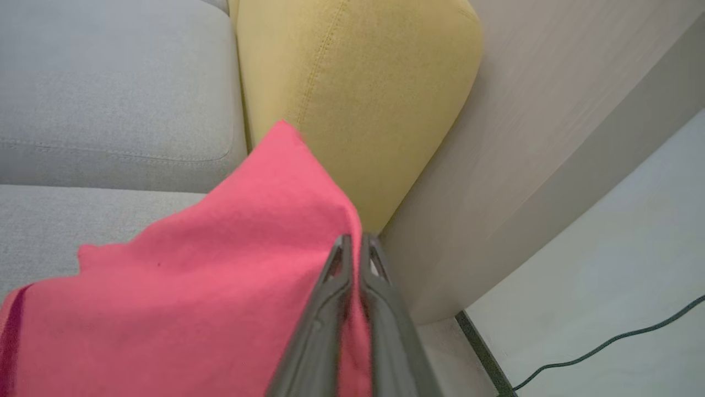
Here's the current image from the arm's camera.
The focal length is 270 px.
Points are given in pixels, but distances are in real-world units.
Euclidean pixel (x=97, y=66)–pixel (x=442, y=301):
83.3 cm.
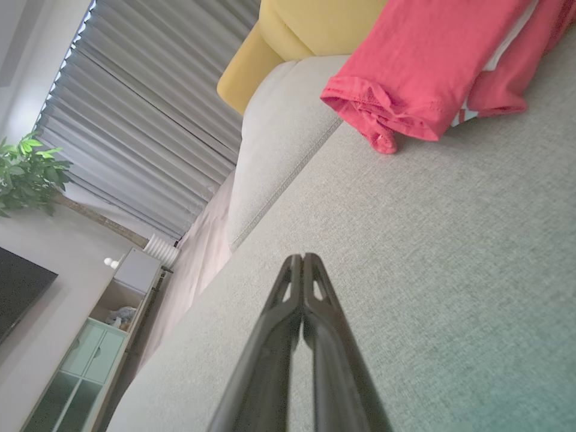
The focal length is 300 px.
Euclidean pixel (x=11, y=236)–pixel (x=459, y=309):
354.6 cm.
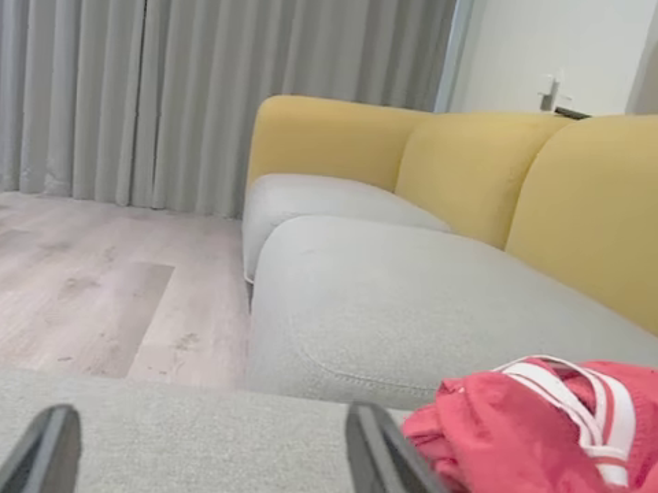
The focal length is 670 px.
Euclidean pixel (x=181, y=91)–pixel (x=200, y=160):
37.0 cm.
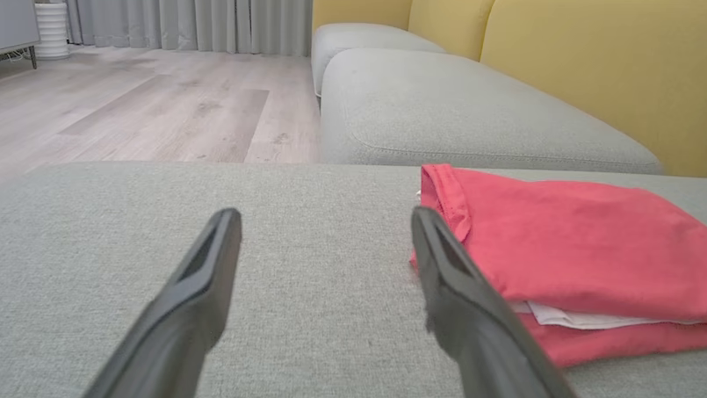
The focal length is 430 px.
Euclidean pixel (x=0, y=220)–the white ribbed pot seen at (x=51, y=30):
305.9 cm.
